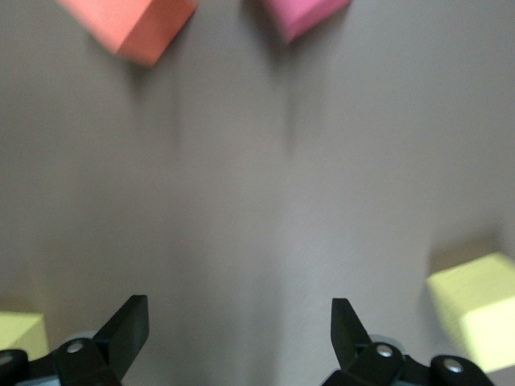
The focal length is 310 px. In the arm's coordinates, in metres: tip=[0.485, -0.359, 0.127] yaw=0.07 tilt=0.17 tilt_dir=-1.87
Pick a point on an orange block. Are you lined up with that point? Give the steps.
Orange block: at (137, 30)
Going straight down, the gripper lands at: (257, 227)
Offset right in the picture ≈ -0.075 m
Offset up in the picture ≈ 0.160 m
Picture right, in the arm's axes = (cos(yaw), sin(yaw)) = (cos(0.07), sin(0.07)) = (0.998, 0.070)
Picture up, in the arm's axes = (-sin(yaw), cos(yaw)) = (-0.070, 0.998)
Move = offset right × picture right + offset up × picture up = -0.075 × (0.998, 0.070) + 0.160 × (-0.070, 0.998) = (-0.086, 0.154) m
Goal = tip + move = (0.485, -0.359) + (-0.086, 0.154) = (0.399, -0.205) m
Length of the move = √((-0.086)² + 0.154²) = 0.176 m
Lined up (within 0.02 m)? 0.176 ≥ 0.02, so no
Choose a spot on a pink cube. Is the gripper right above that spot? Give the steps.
Pink cube: at (295, 16)
Going straight down, the gripper lands at: (257, 227)
Offset right in the picture ≈ 0.031 m
Offset up in the picture ≈ 0.161 m
Picture right, in the arm's axes = (cos(yaw), sin(yaw)) = (cos(0.07), sin(0.07)) = (0.998, 0.070)
Picture up, in the arm's axes = (-sin(yaw), cos(yaw)) = (-0.070, 0.998)
Move = offset right × picture right + offset up × picture up = 0.031 × (0.998, 0.070) + 0.161 × (-0.070, 0.998) = (0.020, 0.163) m
Goal = tip + move = (0.485, -0.359) + (0.020, 0.163) = (0.505, -0.196) m
Length of the move = √(0.020² + 0.163²) = 0.164 m
Lined up (within 0.02 m)? 0.164 ≥ 0.02, so no
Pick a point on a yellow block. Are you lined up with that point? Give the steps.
Yellow block: at (472, 293)
Going straight down, the gripper lands at: (257, 227)
Offset right in the picture ≈ 0.182 m
Offset up in the picture ≈ -0.046 m
Picture right, in the arm's axes = (cos(yaw), sin(yaw)) = (cos(0.07), sin(0.07)) = (0.998, 0.070)
Picture up, in the arm's axes = (-sin(yaw), cos(yaw)) = (-0.070, 0.998)
Move = offset right × picture right + offset up × picture up = 0.182 × (0.998, 0.070) + (-0.046) × (-0.070, 0.998) = (0.185, -0.033) m
Goal = tip + move = (0.485, -0.359) + (0.185, -0.033) = (0.670, -0.392) m
Length of the move = √(0.185² + (-0.033)²) = 0.188 m
Lined up (within 0.02 m)? 0.188 ≥ 0.02, so no
